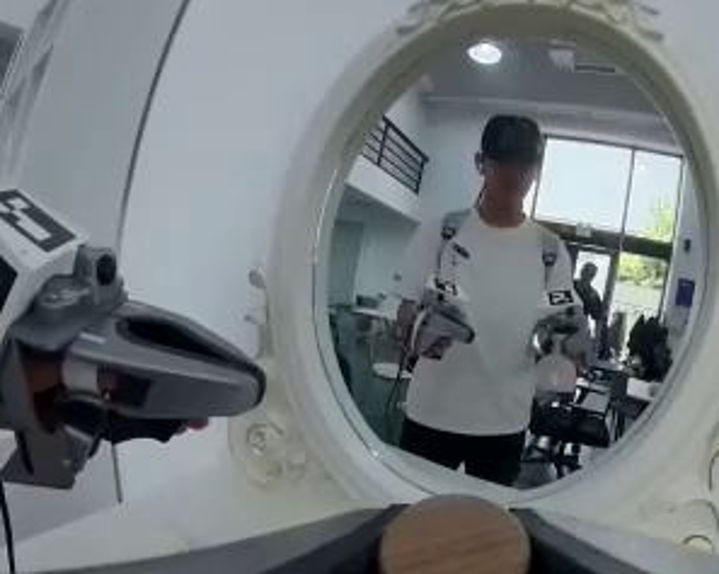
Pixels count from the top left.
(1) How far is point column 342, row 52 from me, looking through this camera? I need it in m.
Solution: Point column 342, row 52 sits about 0.476 m away.
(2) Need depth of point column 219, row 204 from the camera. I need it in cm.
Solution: The camera is 59.0 cm from point column 219, row 204.
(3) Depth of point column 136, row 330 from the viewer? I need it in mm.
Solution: Approximately 225 mm.
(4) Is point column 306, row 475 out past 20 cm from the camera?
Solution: yes
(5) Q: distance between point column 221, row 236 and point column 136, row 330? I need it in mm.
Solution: roughly 375 mm
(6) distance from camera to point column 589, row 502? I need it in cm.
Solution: Roughly 27.0 cm from the viewpoint.
